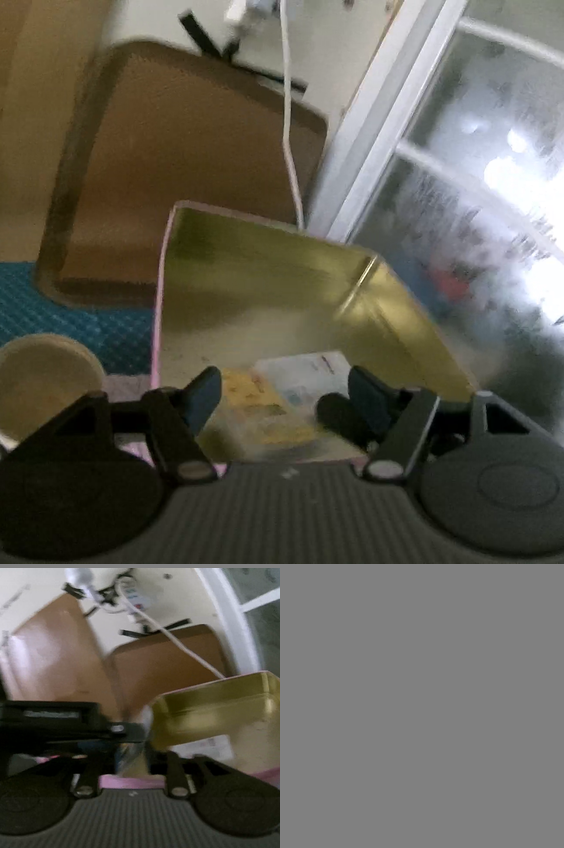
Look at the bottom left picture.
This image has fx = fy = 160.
The surface at 151,606 lies at a distance from the surface at 101,598 of about 16.3 cm.
Along the camera's viewing axis, the surface at 113,823 is 4.0 cm out.
From the viewpoint of this photo, the surface at 151,606 is 42.0 cm away.
Measured from the camera, the surface at 146,697 is 47.5 cm away.
In camera coordinates, the surface at 224,604 has a depth of 35.5 cm.
